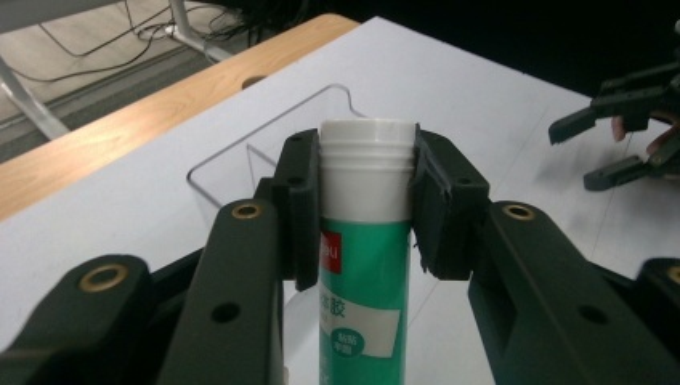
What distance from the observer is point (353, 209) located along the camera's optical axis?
10.0 cm

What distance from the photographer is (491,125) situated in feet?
1.313

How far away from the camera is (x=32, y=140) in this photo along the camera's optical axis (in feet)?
3.911

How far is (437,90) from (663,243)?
0.896 feet

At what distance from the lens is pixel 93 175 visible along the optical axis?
31.4 centimetres

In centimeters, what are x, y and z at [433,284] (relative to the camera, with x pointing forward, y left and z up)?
(26.4, -7.3, -7.1)

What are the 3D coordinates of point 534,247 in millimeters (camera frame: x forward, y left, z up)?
(66, -38, -11)

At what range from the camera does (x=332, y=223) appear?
10.3 cm

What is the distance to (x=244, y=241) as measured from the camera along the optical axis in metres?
0.068

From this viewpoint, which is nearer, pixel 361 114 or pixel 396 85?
pixel 361 114

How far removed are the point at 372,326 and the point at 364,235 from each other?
0.028 metres

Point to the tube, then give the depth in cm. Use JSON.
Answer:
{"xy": [361, 265], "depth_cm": 10.1}

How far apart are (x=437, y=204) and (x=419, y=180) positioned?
0.015 meters

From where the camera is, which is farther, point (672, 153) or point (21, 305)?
point (672, 153)

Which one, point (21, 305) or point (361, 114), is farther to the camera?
point (361, 114)

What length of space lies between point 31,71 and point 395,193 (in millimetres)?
1947

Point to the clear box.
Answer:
(275, 153)

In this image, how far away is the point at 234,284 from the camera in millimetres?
58

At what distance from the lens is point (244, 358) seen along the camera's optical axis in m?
0.046
